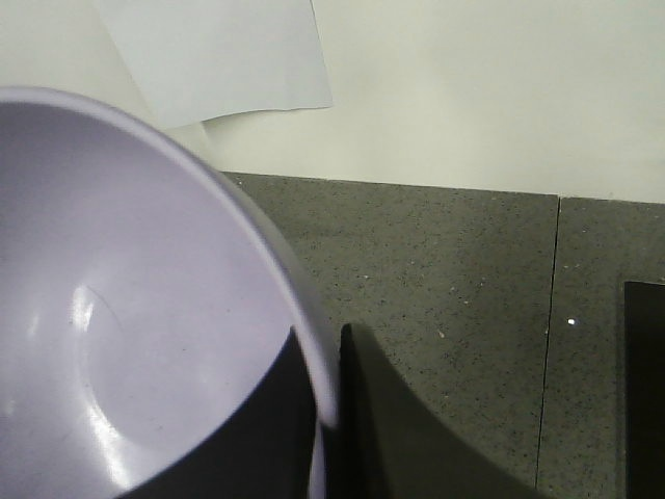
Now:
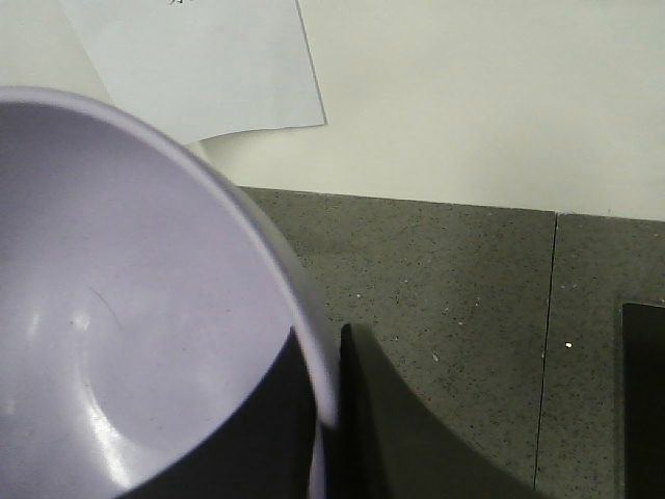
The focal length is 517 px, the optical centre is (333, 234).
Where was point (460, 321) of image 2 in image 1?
[466, 300]
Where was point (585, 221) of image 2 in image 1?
[587, 204]
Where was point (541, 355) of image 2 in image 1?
[545, 331]
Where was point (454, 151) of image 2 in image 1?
[460, 136]
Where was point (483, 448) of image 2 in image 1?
[489, 419]
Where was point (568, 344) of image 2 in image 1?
[571, 321]
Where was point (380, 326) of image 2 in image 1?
[388, 306]
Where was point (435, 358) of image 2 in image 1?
[442, 334]
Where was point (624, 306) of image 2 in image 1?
[626, 284]
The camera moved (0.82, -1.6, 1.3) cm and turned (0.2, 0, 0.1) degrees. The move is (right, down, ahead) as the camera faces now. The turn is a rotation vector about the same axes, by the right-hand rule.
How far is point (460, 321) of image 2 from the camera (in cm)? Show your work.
In image 1: (466, 300)
Lens distortion: small
Without the rotation = (466, 300) rotated by (-0.2, 0, -0.1) degrees = (466, 302)
Disparity in y = 302 - 321 = -19 px
Pixels from centre = 302 - 234 = 68 px
Depth = (focal length · move down - pixels from centre · move ahead) / disparity = (517 · (-1.6) - 68 · 1.3) / (-19) = (-827.2 - 88.4) / (-19) = -915.6 / (-19) = 48.2 cm
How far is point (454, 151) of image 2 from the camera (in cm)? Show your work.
In image 1: (460, 136)
Lens distortion: small
Without the rotation = (460, 136) rotated by (-0.2, 0, -0.1) degrees = (460, 138)
Disparity in y = 138 - 151 = -13 px
Pixels from centre = 138 - 234 = -96 px
Depth = (focal length · move down - pixels from centre · move ahead) / disparity = (517 · (-1.6) - (-96) · 1.3) / (-13) = (-827.2 - (-124.8)) / (-13) = -702.4 / (-13) = 54.0 cm
